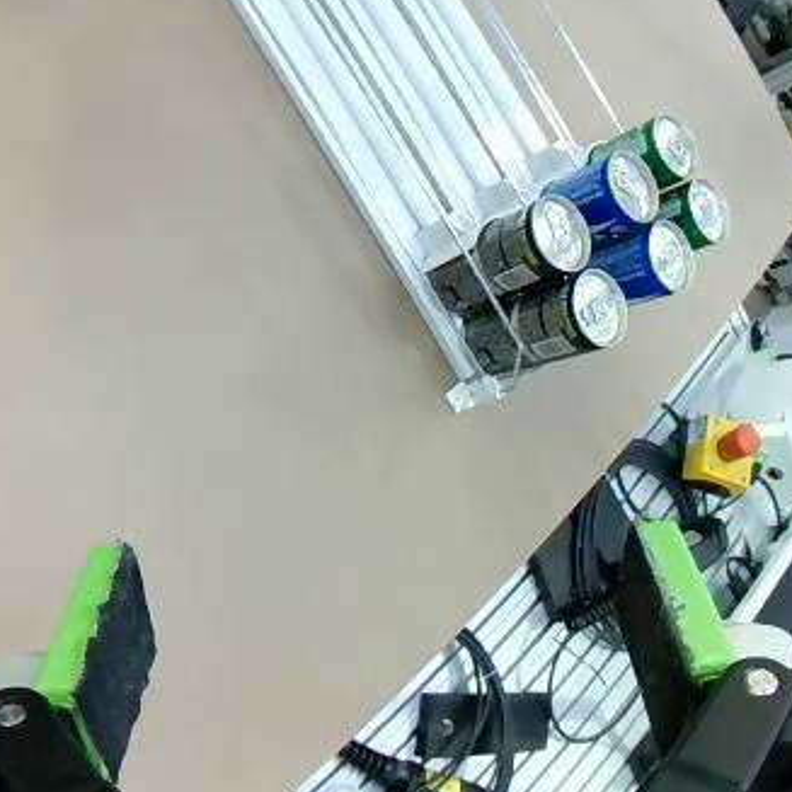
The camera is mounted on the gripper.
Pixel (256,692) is 0 mm above the tabletop.
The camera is 491 mm above the tabletop.
